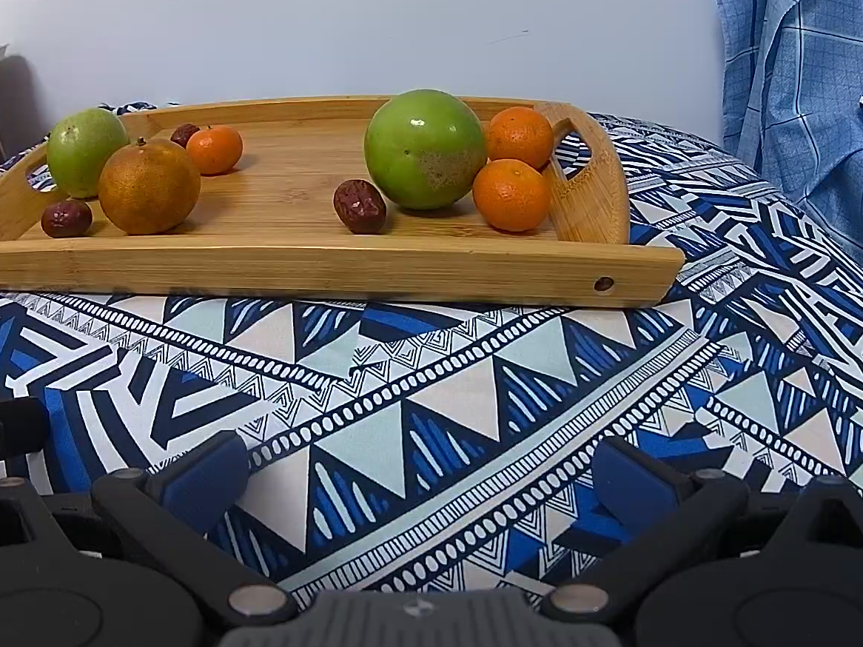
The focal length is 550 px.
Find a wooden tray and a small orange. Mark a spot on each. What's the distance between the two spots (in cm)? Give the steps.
Wooden tray: pixel (289, 165), depth ~ 32.8 cm
Small orange: pixel (511, 195), depth ~ 23.6 cm
Difference across the image ~ 12.8 cm
Depth difference = 32.8 - 23.6 = 9.2 cm
Straight-line distance = sqrt(difference across the image**2 + depth difference**2) = sqrt(12.8**2 + 9.2**2) = 15.8 cm
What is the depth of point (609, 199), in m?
0.230
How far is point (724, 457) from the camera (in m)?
0.157
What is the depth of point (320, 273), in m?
0.209
